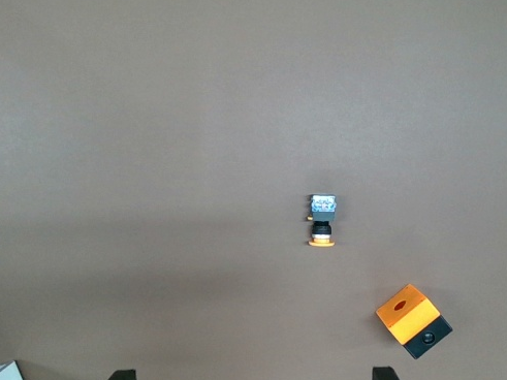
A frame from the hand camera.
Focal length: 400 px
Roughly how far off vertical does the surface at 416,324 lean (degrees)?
86
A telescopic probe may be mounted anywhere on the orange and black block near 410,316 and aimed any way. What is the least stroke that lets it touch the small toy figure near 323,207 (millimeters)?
128
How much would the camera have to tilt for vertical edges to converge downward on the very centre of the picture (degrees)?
4
